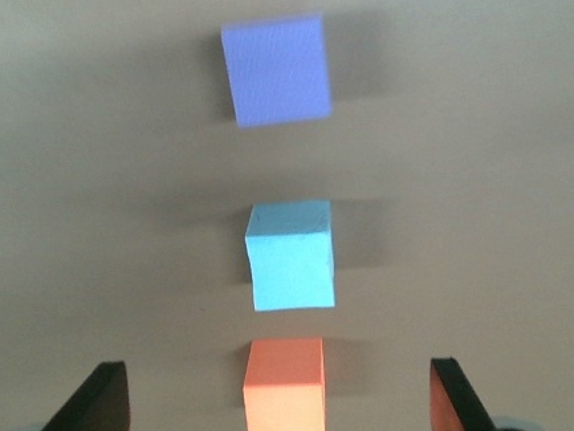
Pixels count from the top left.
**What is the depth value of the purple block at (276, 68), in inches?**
about 12 in

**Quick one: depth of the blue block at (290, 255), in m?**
about 0.35 m

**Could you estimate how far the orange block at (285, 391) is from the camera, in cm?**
about 41 cm

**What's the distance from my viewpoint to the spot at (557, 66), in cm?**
about 34 cm

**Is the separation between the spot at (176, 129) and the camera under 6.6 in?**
no

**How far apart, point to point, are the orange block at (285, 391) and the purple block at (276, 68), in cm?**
about 25 cm

